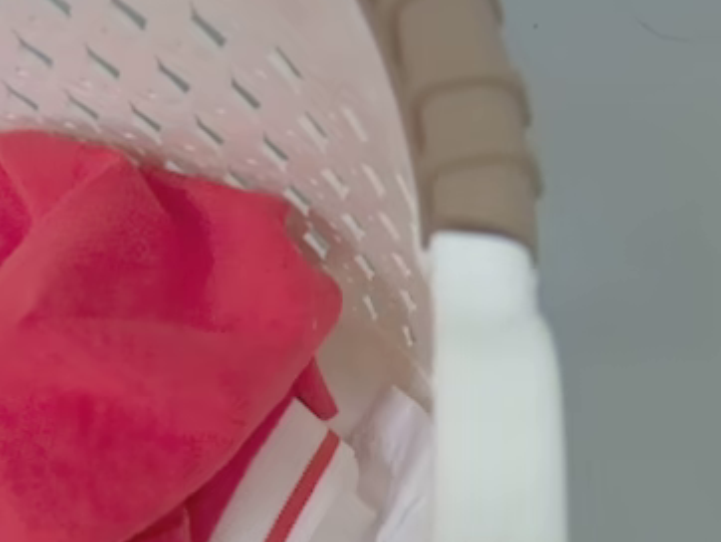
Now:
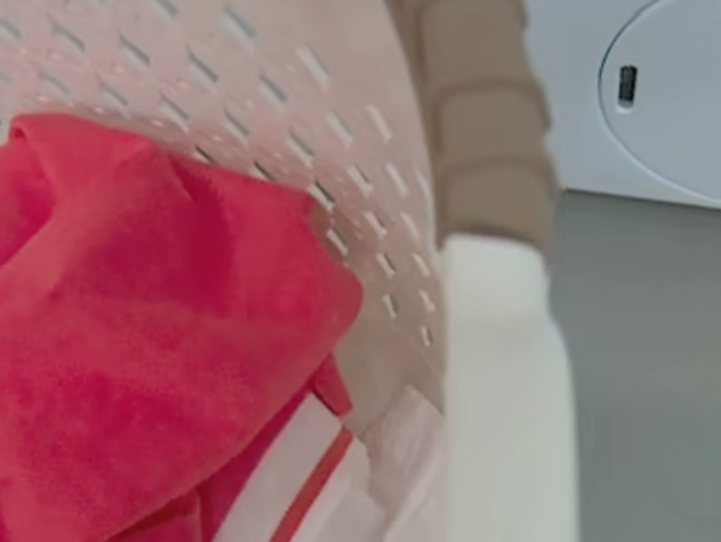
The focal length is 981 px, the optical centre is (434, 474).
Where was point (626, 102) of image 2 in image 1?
out of view
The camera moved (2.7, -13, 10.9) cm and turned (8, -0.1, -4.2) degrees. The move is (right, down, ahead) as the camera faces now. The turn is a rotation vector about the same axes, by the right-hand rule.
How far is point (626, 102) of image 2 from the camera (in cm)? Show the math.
In image 1: out of view, so can't triangulate
Depth ≈ 26.9 cm
